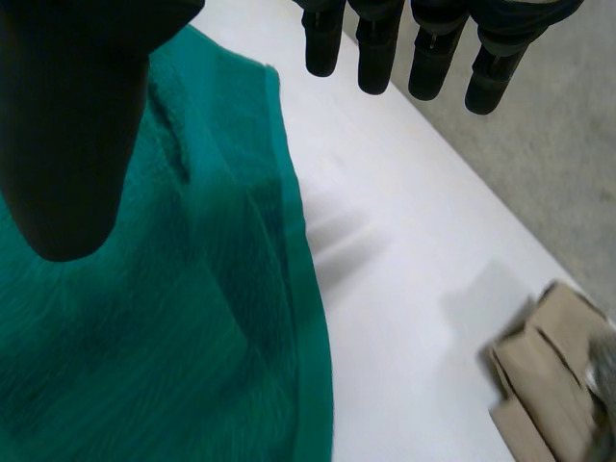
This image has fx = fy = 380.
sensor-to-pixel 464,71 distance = 580mm
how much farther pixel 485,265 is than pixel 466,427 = 163mm
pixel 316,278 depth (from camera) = 238mm
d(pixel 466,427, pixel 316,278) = 134mm
